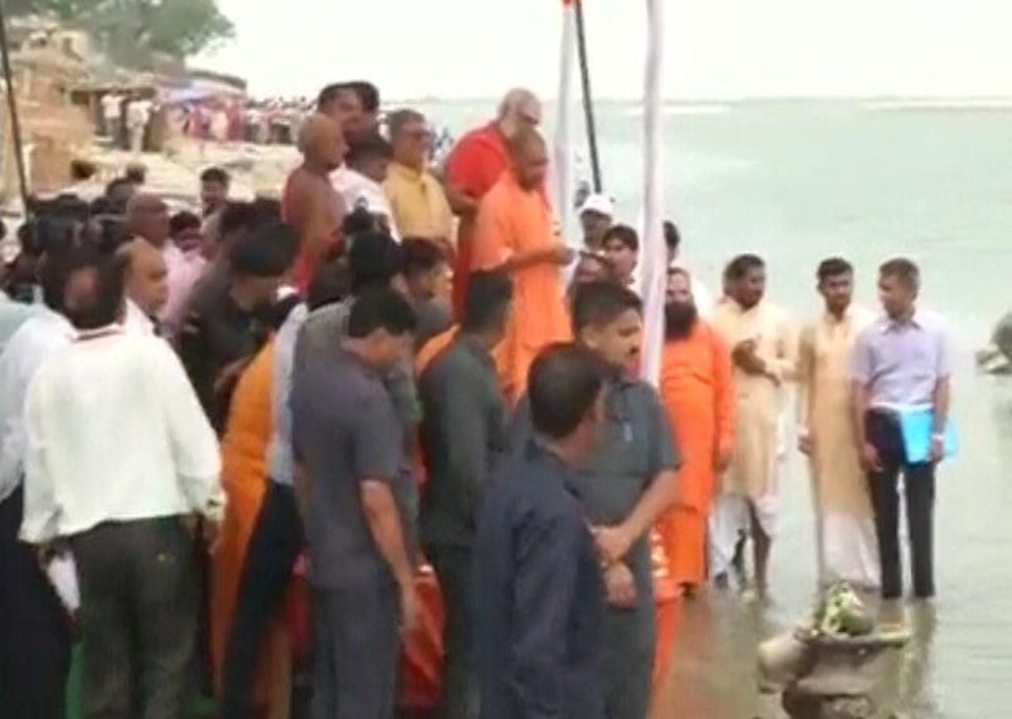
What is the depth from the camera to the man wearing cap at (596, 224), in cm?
1404.7
